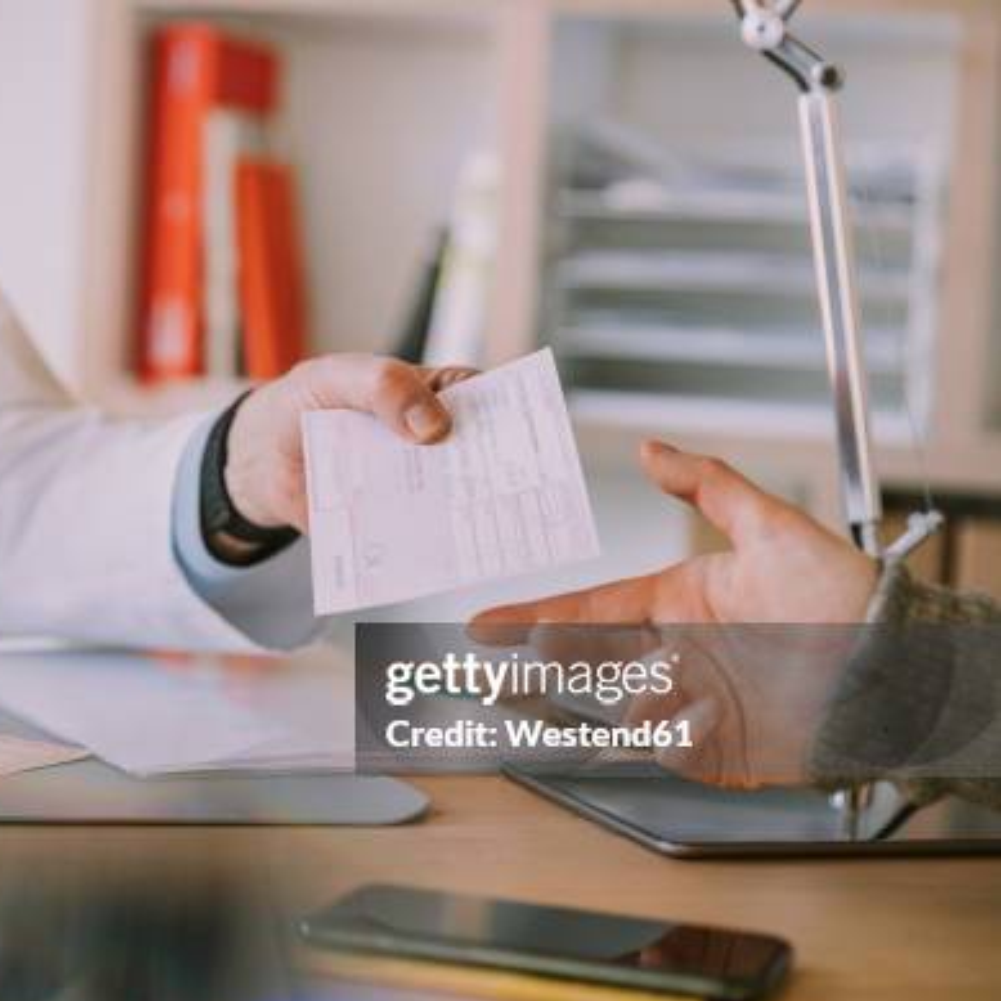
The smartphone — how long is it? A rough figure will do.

0.15m

